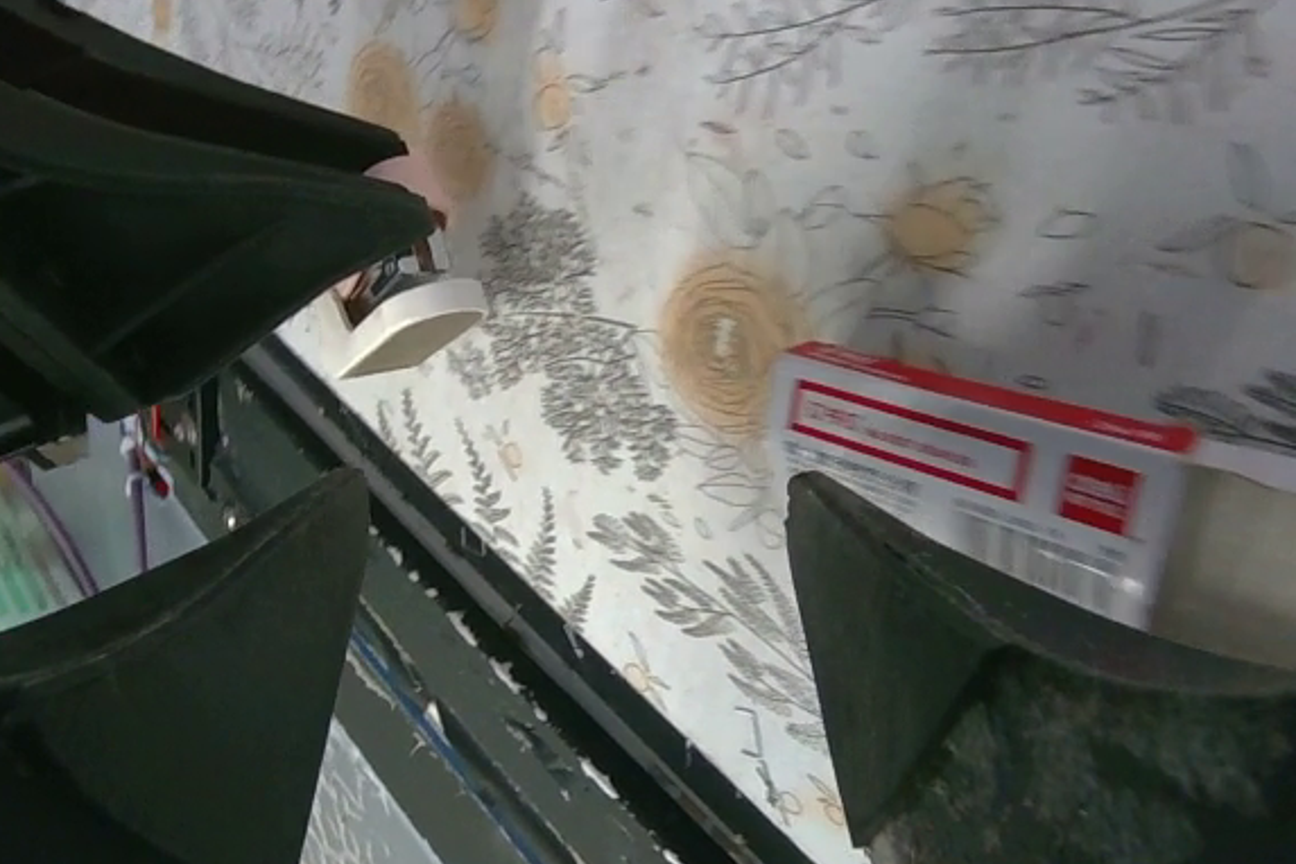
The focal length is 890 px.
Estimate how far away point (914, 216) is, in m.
0.162
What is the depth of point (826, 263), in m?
0.177
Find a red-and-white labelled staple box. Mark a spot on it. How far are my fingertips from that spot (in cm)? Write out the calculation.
Where the fingertips would meet: pixel (576, 489), depth ≈ 14.9 cm
Red-and-white labelled staple box: pixel (1061, 494), depth ≈ 13.4 cm
Forward = object depth − fingertip depth = 13.4 − 14.9 = -1.5 cm
Right of the fingertips ≈ 7.4 cm
Down from the fingertips ≈ -0.1 cm
Distance = √(forward² + right² + down²) = √((-1.5)² + 7.4² + (-0.1)²) = 7.6 cm
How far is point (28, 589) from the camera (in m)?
0.718
